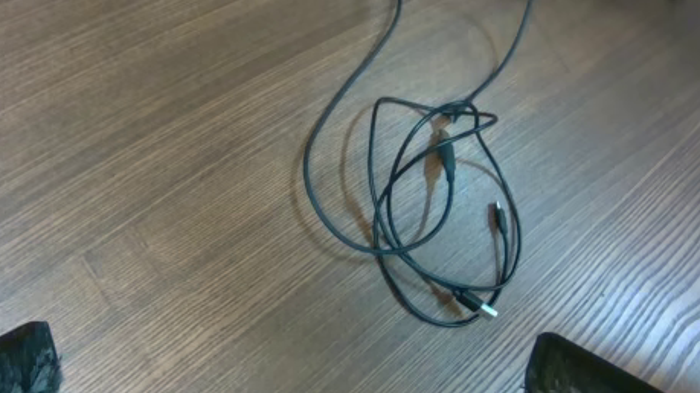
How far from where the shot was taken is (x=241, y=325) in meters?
0.336

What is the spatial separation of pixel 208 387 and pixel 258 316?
0.183 feet

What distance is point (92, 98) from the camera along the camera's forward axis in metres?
0.331

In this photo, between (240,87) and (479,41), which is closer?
(240,87)

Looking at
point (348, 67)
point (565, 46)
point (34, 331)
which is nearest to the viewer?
point (34, 331)

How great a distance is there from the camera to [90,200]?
0.315 meters

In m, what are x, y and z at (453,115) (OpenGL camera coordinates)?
(0.091, 0.073, -0.452)

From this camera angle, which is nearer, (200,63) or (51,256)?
(51,256)

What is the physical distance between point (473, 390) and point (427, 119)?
0.222 m

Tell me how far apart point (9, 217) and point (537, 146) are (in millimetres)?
438

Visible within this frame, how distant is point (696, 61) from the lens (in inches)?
24.10

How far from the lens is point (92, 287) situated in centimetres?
30.4

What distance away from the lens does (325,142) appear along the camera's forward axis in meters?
0.395

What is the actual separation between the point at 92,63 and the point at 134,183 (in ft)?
0.314

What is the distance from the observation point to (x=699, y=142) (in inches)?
22.61

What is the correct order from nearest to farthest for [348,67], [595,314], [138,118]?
1. [138,118]
2. [348,67]
3. [595,314]

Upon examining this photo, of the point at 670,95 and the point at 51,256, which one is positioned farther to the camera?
the point at 670,95

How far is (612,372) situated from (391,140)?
34.7 centimetres

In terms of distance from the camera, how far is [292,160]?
0.380m

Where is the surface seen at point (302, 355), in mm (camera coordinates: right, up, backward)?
(-34, -111, -348)

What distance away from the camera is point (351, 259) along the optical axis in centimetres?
38.0

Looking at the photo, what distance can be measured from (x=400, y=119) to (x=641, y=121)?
288 millimetres

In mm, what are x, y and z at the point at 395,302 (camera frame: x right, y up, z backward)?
(33, -80, -385)
